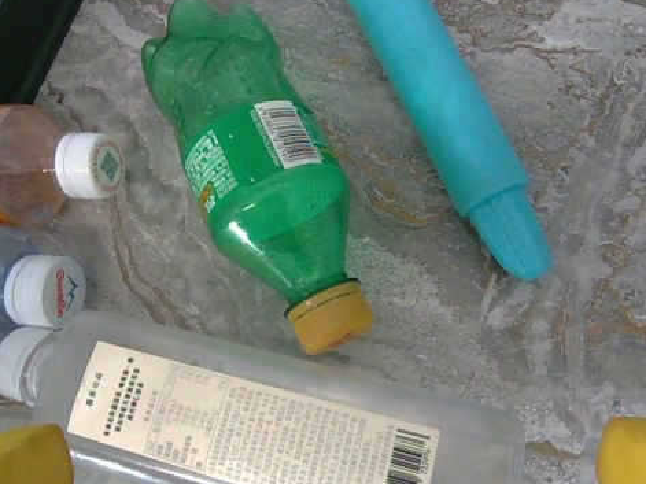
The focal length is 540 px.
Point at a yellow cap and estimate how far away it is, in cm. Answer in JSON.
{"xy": [332, 317], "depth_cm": 19.5}
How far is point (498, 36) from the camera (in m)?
0.264
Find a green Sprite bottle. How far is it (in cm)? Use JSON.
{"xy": [268, 183], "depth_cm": 19.6}
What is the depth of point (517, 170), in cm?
21.7
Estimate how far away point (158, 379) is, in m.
0.186
